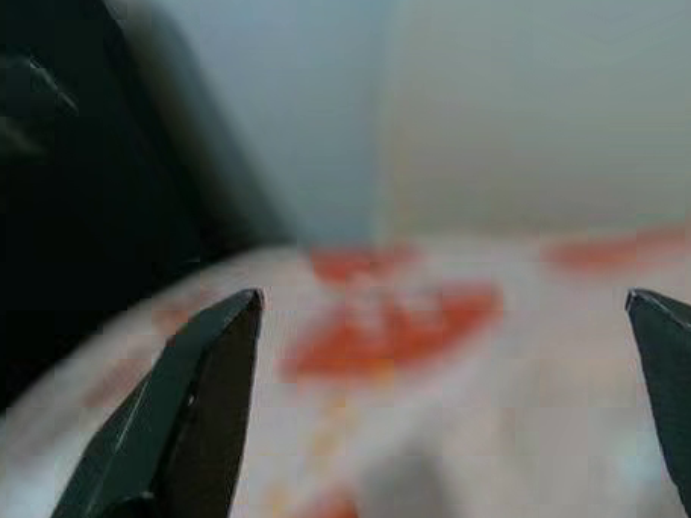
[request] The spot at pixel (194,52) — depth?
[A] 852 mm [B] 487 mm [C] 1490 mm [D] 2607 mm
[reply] [A]
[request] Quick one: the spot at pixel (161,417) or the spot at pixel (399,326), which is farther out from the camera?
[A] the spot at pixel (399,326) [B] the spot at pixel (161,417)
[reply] [A]
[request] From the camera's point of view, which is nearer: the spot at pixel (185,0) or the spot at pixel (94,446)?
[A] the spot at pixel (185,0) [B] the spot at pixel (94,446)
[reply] [B]
